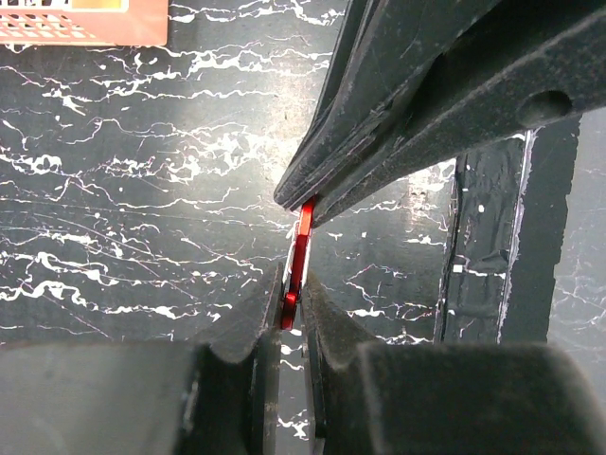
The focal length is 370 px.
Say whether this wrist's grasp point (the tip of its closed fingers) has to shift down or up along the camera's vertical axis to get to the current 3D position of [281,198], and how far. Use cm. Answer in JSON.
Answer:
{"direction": "up", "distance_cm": 2.9}

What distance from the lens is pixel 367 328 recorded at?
0.46 m

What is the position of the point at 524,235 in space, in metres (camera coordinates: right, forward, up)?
(0.266, 0.429, -0.006)

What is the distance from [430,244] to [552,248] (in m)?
0.14

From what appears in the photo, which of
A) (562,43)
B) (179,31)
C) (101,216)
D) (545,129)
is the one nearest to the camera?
(562,43)

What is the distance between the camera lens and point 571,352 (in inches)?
17.17

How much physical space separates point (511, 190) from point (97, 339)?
0.56m

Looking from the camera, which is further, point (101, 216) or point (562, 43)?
point (101, 216)

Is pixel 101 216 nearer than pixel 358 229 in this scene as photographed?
No

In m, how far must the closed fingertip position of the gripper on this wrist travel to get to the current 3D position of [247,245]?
0.32

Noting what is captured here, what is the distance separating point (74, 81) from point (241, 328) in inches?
20.39

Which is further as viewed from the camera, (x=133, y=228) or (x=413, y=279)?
(x=133, y=228)

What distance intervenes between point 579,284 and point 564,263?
3.0 cm

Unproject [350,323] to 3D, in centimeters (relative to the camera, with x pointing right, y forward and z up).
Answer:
(1.3, 9.0, -2.3)

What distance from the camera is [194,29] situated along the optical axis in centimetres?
44.8

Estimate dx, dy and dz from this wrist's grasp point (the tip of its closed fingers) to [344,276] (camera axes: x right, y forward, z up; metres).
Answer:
(0.061, 0.308, -0.038)

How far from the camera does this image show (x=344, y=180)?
0.11 meters

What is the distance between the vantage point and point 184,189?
1.537ft

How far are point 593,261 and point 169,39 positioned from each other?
1.865 feet

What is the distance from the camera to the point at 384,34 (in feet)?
0.24

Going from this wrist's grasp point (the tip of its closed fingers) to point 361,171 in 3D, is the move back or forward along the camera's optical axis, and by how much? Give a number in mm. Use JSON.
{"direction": "back", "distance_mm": 44}

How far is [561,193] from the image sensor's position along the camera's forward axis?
42.0 cm

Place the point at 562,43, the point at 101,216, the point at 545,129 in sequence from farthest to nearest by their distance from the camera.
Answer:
the point at 101,216
the point at 545,129
the point at 562,43

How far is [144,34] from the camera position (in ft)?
1.39

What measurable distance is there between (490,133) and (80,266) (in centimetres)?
53.5

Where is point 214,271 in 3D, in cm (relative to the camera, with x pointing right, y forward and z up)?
(-10.4, 47.4, -5.3)

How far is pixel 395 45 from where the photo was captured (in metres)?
0.07
